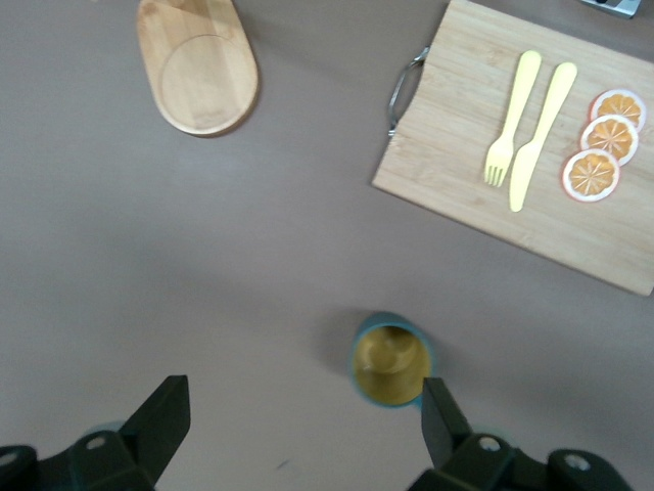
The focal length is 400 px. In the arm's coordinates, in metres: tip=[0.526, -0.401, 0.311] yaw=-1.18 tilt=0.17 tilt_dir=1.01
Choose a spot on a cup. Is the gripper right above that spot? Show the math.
Cup: pixel (391, 355)
Spot straight below the gripper: (349, 313)
Error right in the picture ~ 0.050 m
Error up in the picture ~ -0.051 m
Picture right, in the arm's axes = (cos(yaw), sin(yaw)) = (cos(-1.18), sin(-1.18)) = (0.381, -0.925)
Picture up, in the arm's axes = (-sin(yaw), cos(yaw)) = (0.925, 0.381)
Move = error right * picture right + error up * picture up = 0.050 * (0.381, -0.925) + (-0.051) * (0.925, 0.381) = (-0.028, -0.066) m
Goal = tip + move = (0.526, -0.401) + (-0.028, -0.066) = (0.498, -0.467) m
Distance to move = sqrt((-0.028)**2 + (-0.066)**2) = 0.072 m
Lined up (within 0.02 m)? 0.072 >= 0.02, so no
